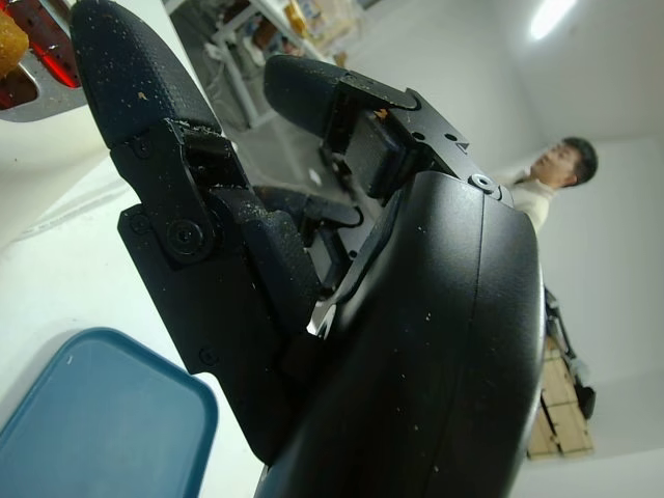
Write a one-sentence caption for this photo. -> A black robotic hand reaches over a white table with a blue tray while a person stands in the background.
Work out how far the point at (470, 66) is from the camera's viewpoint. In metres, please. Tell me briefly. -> Somewhere near 2.87 meters.
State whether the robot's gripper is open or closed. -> Open, with fingers partly bent
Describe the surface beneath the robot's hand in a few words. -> A plain white tabletop
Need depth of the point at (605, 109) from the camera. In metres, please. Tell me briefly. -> 2.67 meters or so.
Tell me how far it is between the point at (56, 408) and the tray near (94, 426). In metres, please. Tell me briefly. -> roughly 0.03 meters
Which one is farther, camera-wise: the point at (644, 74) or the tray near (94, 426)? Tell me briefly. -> The point at (644, 74) is further away.
